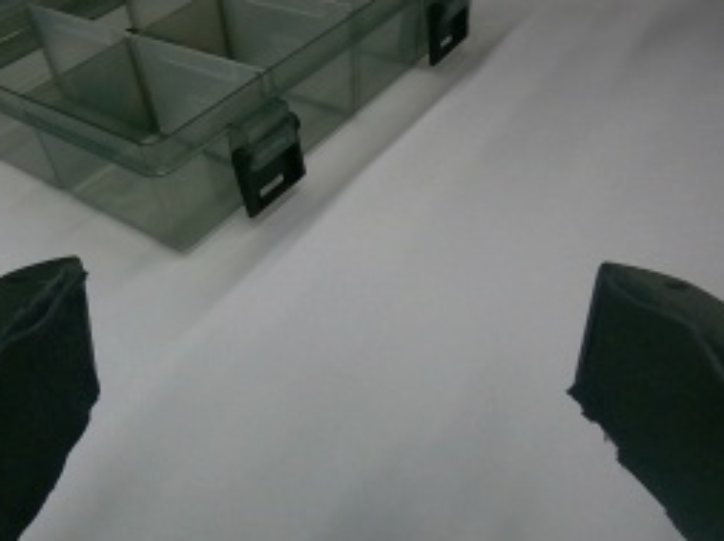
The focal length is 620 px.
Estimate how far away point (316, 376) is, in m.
0.166
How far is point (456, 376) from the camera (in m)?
0.161
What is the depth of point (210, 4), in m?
0.244
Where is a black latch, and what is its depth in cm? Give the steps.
Location: (267, 150)
Opposite edges: (261, 109), (273, 202)
Apparent size = √((273 - 261)² + (202 - 109)²) = 94 px
Real size ≈ 3.2 cm
Depth = focal length × real size / apparent size = 620 × 3.2 / 94 = 21.1 cm
